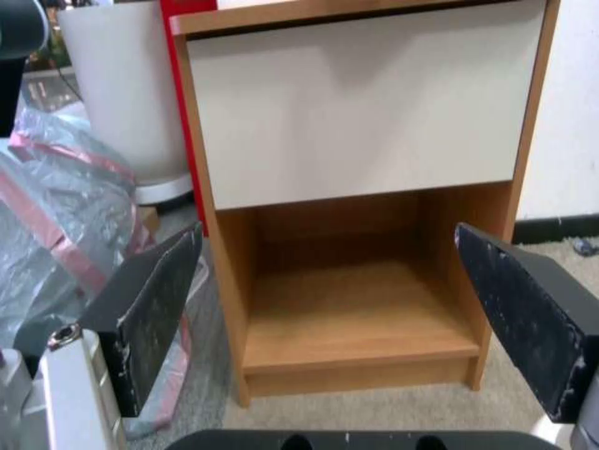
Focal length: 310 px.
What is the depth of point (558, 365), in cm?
7.4
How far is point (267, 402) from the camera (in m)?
0.508
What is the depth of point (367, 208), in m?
0.722
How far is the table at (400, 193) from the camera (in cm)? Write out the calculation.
Actual size ≈ 38.3 cm
Opposite edges: (204, 208), (522, 185)
Size in the image = √((522 - 204)² + (208 - 185)²) = 319 px
Distance = focal length · actual size / size in the image = 310 · 38.3 / 319 = 37.2 cm
